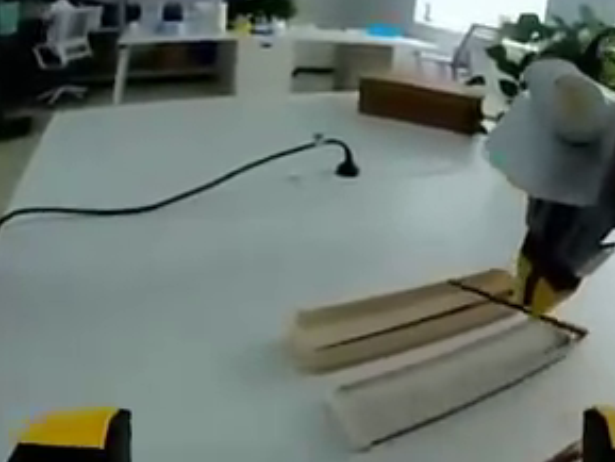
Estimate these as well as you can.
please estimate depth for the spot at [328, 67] Close to 487.5 centimeters.
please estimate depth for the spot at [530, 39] Close to 98.2 centimeters.
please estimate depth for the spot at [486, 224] Close to 60.0 centimeters.
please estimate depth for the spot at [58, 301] Close to 41.0 centimeters.
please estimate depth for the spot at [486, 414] Close to 31.2 centimeters.
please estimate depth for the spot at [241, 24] Close to 320.9 centimeters.
